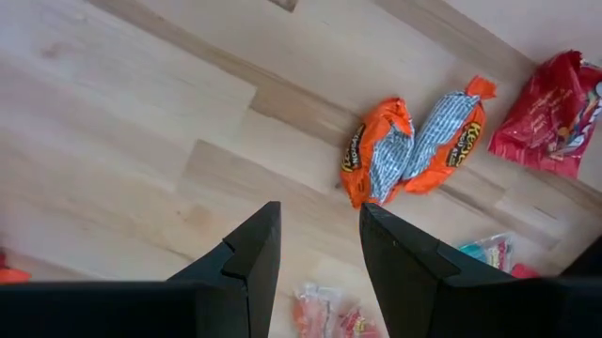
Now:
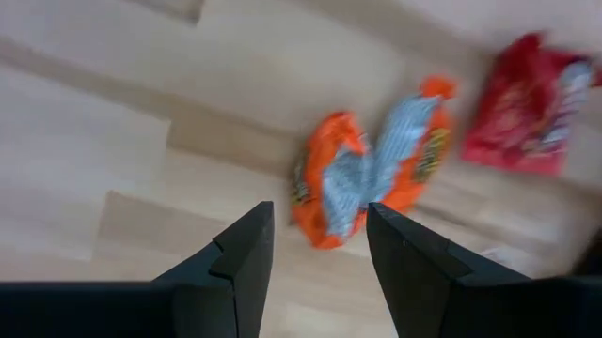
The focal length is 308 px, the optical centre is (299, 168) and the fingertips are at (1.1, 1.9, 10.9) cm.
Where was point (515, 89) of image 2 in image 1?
[547, 97]
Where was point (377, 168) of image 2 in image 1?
[417, 149]
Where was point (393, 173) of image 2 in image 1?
[430, 155]
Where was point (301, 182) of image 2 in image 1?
[354, 152]
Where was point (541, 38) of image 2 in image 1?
[580, 55]
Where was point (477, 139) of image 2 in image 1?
[506, 136]
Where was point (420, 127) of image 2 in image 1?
[459, 119]
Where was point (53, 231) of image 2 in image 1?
[149, 164]
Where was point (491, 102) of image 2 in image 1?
[523, 106]
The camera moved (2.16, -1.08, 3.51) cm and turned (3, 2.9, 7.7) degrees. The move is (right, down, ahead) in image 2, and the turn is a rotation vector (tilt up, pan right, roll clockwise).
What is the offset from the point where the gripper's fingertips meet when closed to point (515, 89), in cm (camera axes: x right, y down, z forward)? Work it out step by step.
Same point in image 1: (547, 97)
Lens distortion: small
With the camera's turn undone = (547, 97) rotated by (-3, -2.9, -7.7) degrees = (509, 86)
Parallax in x = 509 − 515 = -6 px, too small to triangulate
Estimated depth ≈ 15.1 cm
Right of the camera ≈ 10.8 cm
Down from the camera ≈ -3.9 cm
Offset = (right, down, depth) − fingertips = (10.8, -3.9, 15.1) − (1.1, 1.9, 10.9) = (9.7, -5.8, 4.2) cm
Between the fingers? no
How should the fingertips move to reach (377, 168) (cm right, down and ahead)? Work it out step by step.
Same point in image 1: (417, 149)
Lens distortion: small
With the camera's turn undone = (417, 149) rotated by (-3, -2.9, -7.7) degrees = (397, 151)
Parallax in x = 397 − 377 = 20 px
Pixels from centre = 397 − 299 = 98 px
Depth = (focal length × move right − pixels from centre × move ahead) ÷ parallax = (308 × 2.16 − 98 × 3.51) ÷ 20 = (665.28 − 343.98) ÷ 20 = 321.3 ÷ 20 = 16.1 cm
Right of the camera = (x − centre x) × depth ÷ focal length = (377 − 299) × 16.1 ÷ 308 = 4.1 cm
Down from the camera = (y − centre y) × depth ÷ focal length = (168 − 168) × 16.1 ÷ 308 = 0.0 cm
Offset = (right, down, depth) − fingertips = (4.1, 0.0, 16.1) − (1.1, 1.9, 10.9) = (3.0, -1.9, 5.2) cm
Between the fingers? no
